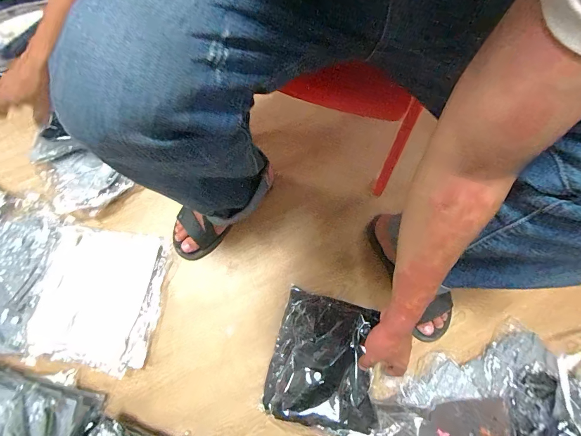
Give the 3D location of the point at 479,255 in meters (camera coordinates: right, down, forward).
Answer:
(0.241, 0.048, 0.422)

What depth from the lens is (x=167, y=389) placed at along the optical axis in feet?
2.018

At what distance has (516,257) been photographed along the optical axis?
38.7 cm

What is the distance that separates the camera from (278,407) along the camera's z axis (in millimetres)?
565

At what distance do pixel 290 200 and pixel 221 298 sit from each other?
26.4 centimetres

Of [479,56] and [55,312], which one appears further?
[55,312]

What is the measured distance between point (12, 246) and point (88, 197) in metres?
0.166

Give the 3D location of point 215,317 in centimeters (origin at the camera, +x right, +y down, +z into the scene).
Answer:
(-15.3, 20.3, 65.1)

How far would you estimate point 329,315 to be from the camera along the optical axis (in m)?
0.629

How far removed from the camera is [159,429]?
1.964 feet

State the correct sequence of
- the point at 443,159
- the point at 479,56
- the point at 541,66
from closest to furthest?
the point at 541,66 < the point at 479,56 < the point at 443,159

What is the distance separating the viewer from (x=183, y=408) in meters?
0.608

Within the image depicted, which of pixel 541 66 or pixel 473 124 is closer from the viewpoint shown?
pixel 541 66

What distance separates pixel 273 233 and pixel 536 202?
48.2 centimetres

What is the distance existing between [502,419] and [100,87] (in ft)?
2.564

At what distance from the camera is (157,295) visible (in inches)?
25.08

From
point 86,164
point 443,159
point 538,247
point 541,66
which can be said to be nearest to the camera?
point 541,66

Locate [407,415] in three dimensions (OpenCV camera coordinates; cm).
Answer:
(20.6, 35.0, 58.1)

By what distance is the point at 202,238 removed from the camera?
654mm

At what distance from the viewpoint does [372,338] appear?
1.620 ft

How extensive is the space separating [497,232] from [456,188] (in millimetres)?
92

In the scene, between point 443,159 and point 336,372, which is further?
point 336,372

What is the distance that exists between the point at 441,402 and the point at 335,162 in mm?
526
